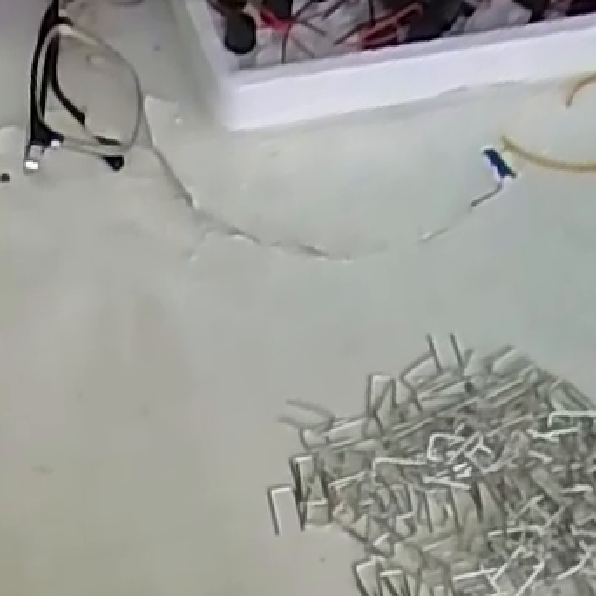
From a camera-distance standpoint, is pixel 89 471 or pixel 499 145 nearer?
pixel 89 471

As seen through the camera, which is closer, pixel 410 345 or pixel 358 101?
pixel 410 345

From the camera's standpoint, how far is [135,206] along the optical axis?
0.38m

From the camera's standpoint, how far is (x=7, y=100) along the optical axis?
0.42 m

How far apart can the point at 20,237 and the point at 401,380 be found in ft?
0.45

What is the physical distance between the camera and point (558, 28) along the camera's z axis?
41.5 centimetres

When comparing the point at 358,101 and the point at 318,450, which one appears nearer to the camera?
the point at 318,450

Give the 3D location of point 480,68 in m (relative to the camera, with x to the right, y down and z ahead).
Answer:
(0.067, -0.084, 0.415)

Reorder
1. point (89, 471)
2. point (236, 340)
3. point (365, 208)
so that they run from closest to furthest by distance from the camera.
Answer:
point (89, 471) < point (236, 340) < point (365, 208)

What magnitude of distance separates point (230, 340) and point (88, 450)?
0.06 metres

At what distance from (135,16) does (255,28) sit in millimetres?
51

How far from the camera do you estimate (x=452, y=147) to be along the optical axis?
1.341 feet

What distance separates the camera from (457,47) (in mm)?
408

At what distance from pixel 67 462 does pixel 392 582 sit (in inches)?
3.95

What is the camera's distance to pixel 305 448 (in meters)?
0.32

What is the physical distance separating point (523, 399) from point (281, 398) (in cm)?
7.5

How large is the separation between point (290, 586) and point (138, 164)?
0.17 m

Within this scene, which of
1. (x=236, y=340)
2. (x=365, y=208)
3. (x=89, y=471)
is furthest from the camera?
(x=365, y=208)

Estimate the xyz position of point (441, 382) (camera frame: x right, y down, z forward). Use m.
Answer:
(0.045, 0.027, 0.343)

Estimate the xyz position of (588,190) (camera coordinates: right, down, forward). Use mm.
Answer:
(105, -38, 406)

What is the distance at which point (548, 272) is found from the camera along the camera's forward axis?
1.233 feet

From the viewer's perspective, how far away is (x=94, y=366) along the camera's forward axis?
0.33 m

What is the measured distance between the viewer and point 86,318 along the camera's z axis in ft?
1.14
